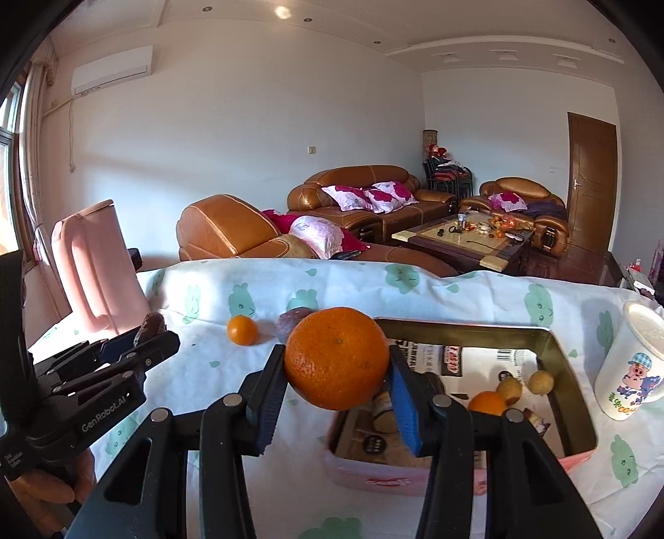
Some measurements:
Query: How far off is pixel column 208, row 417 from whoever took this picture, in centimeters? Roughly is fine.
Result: 6 cm
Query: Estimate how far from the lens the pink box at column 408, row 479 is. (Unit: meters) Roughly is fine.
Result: 0.11 m
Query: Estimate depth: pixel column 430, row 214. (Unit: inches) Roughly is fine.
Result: 109 in
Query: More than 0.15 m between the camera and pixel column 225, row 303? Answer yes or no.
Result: yes
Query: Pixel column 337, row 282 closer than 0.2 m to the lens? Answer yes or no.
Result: no
